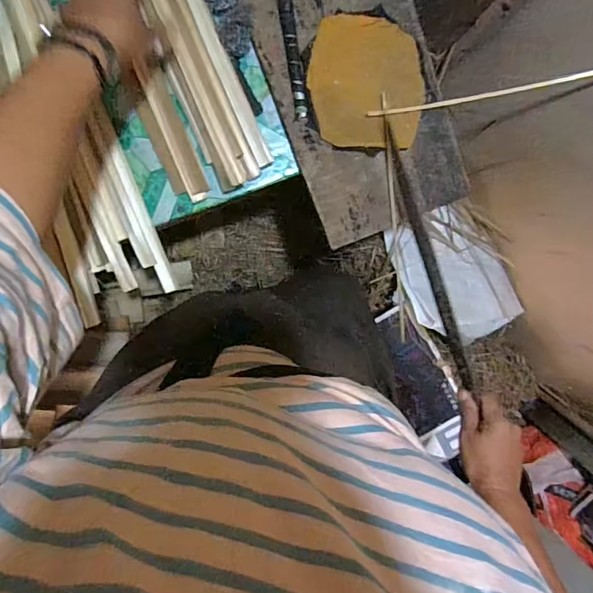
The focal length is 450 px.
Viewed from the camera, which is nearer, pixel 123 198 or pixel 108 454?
pixel 108 454

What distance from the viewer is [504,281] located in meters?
1.028

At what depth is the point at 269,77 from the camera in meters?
0.585

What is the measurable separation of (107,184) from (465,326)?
2.711ft

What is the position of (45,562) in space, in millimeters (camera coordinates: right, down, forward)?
(-86, 91, 153)

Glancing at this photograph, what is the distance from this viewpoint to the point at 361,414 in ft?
1.047

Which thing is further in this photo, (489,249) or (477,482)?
(489,249)

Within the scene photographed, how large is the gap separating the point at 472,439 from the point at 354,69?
47.8 cm

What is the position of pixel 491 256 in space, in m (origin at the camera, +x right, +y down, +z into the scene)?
(0.424, -0.089, 1.006)

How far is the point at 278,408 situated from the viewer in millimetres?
286

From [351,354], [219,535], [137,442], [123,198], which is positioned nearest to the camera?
[219,535]

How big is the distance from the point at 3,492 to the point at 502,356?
4.244 feet

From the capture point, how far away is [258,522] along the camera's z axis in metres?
0.197

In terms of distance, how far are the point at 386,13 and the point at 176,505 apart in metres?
0.621

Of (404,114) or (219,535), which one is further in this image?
(404,114)

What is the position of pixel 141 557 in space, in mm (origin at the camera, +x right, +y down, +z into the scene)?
(-58, 97, 168)

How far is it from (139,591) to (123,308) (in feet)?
2.467

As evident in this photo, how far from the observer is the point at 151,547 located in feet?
0.565

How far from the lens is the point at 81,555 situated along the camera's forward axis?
0.526 ft

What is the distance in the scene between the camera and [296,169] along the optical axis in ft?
2.023

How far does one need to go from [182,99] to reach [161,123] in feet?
0.145

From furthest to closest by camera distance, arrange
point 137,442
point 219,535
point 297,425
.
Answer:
point 297,425, point 137,442, point 219,535

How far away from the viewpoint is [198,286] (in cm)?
109.4
